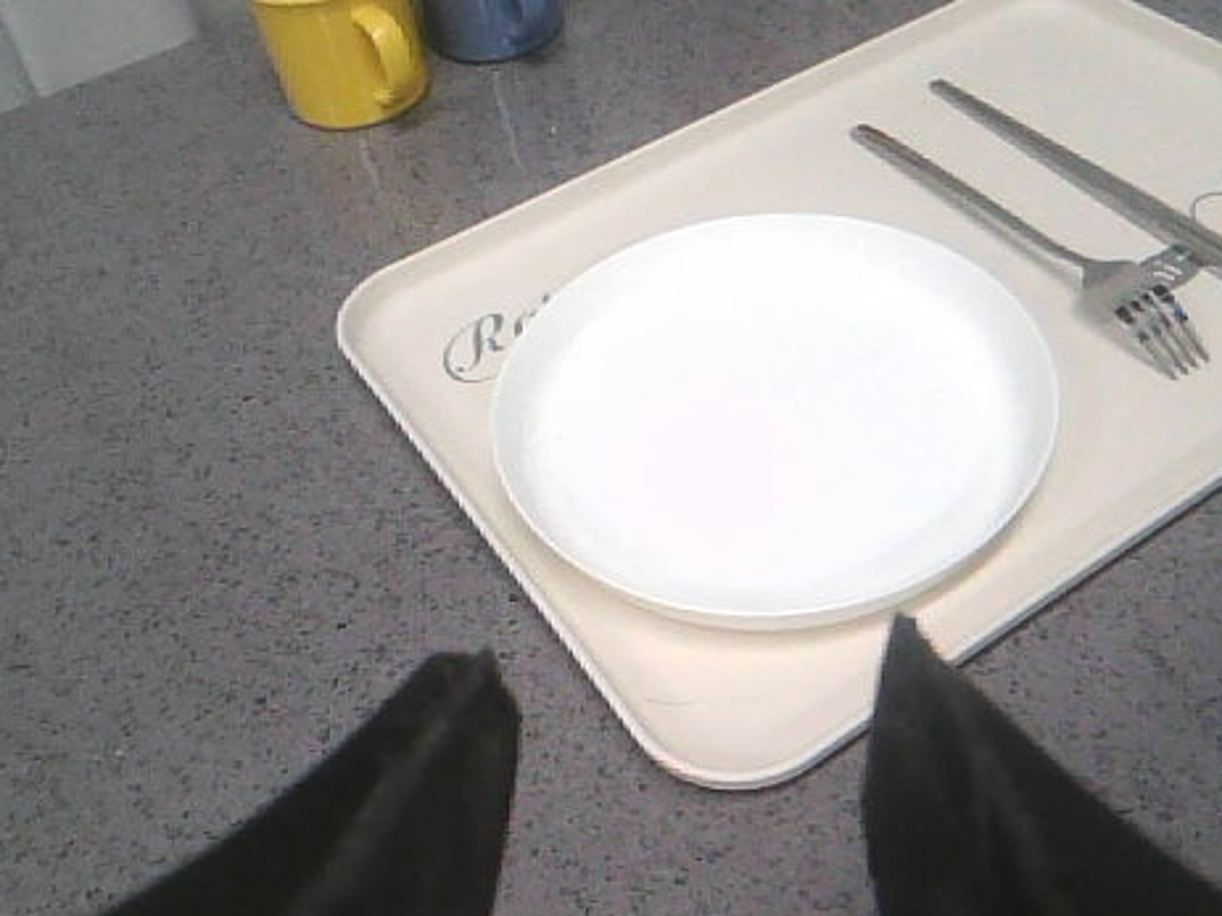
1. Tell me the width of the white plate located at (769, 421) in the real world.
Probably around 18.1cm.
